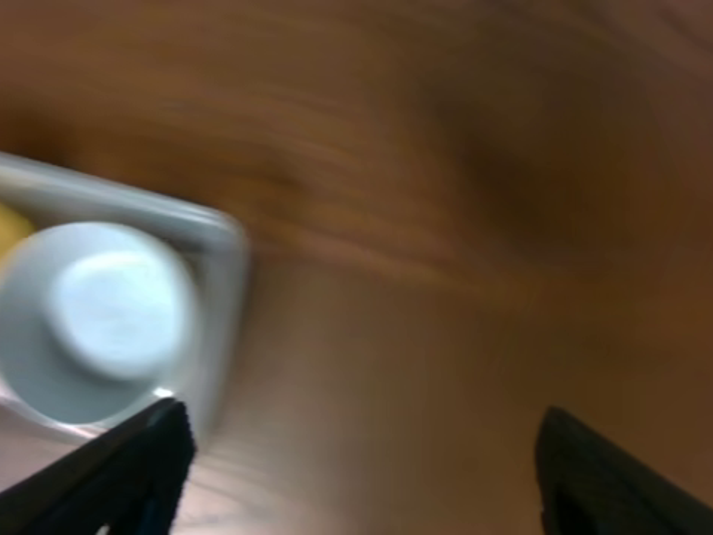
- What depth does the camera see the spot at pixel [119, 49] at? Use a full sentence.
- Measured from the camera, the spot at pixel [119, 49] is 14.5 in away.
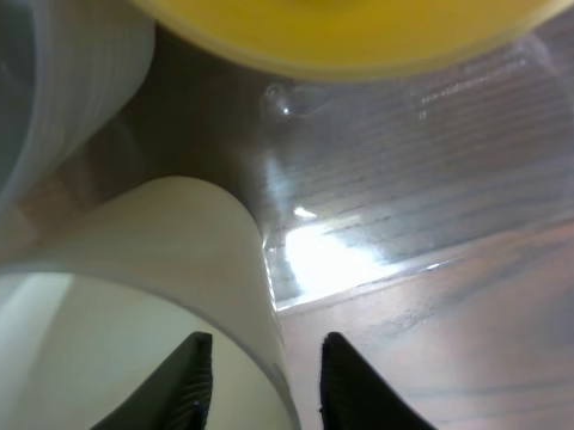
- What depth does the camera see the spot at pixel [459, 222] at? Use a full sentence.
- Measured from the camera, the spot at pixel [459, 222] is 6.0 in away.
